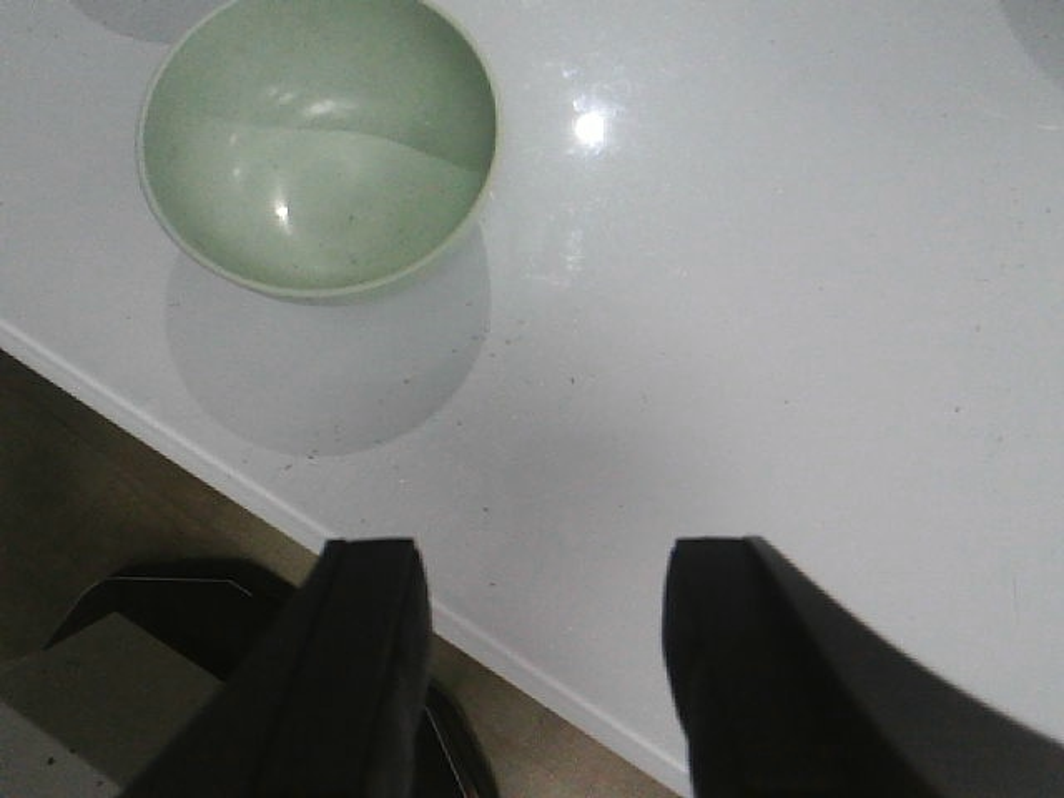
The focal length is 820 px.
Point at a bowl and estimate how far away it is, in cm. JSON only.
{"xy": [316, 133], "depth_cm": 36.2}
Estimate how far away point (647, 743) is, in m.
0.307
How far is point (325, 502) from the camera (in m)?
0.328
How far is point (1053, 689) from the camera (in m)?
0.314
